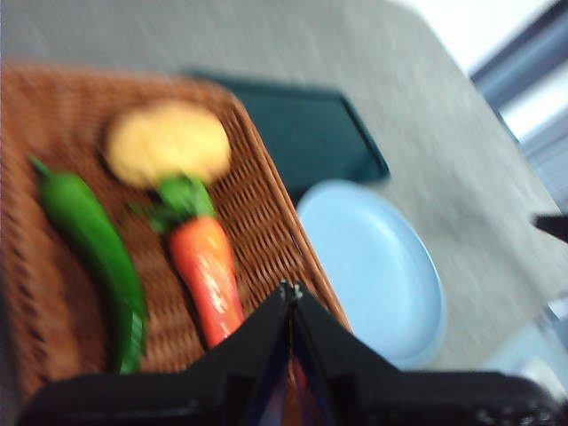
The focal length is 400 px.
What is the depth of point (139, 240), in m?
0.298
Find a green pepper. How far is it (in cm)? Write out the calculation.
Pixel: (90, 240)
Edges: (59, 171), (141, 357)
Size in the image = sqrt((141 - 59)^2 + (357 - 171)^2) = 203 px
Physical size: about 13.2 cm
Distance = focal length * physical size / size in the image = 400 * 13.2 / 203 = 26.0 cm
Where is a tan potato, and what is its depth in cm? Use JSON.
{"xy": [169, 141], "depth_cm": 28.9}
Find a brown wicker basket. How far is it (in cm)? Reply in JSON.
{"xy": [267, 223], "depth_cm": 33.0}
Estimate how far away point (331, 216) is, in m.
0.449
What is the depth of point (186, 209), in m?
0.297
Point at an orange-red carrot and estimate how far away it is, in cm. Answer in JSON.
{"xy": [208, 276], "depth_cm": 27.7}
